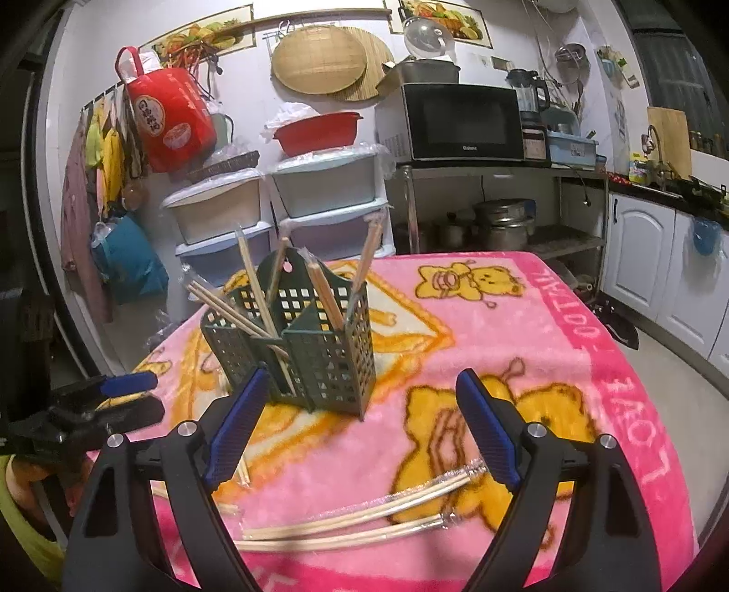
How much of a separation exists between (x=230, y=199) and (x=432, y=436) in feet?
2.630

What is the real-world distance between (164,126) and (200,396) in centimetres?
89.0

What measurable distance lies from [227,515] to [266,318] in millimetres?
206

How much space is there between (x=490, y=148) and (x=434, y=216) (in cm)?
49.5

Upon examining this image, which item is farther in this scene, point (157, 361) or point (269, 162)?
point (269, 162)

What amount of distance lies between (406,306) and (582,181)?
132.5cm

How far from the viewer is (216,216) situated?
746 mm

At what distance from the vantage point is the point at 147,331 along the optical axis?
1.041 m

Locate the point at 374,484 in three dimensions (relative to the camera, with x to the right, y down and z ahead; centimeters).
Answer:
(1.1, 15.6, 19.8)

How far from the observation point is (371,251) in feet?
0.816

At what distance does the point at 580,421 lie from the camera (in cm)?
19.5

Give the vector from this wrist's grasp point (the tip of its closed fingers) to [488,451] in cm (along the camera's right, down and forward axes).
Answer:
(4.2, 1.5, -5.1)

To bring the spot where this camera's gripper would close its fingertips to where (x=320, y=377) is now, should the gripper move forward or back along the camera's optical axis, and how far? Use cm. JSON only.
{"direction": "forward", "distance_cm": 13.2}

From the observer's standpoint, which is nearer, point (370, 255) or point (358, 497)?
point (358, 497)

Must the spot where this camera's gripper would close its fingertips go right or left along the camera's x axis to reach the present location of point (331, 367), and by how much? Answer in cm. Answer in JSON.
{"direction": "left", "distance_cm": 2.9}

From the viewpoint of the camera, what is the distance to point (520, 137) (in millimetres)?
692

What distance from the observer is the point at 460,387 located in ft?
0.355

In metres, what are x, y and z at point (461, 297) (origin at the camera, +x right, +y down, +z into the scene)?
(0.173, -0.004, 0.464)

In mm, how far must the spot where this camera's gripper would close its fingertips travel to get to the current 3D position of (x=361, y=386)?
144

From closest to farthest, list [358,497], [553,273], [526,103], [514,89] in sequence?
[358,497] < [553,273] < [514,89] < [526,103]

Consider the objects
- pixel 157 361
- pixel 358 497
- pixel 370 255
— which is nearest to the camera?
pixel 358 497

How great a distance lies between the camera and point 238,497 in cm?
19.0

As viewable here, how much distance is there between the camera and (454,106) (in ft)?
2.209

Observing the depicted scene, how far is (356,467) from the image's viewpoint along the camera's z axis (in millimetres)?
217

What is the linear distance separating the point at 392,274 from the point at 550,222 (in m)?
1.380

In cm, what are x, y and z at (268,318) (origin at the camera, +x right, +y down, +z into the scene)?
(-9.9, 1.9, 28.5)
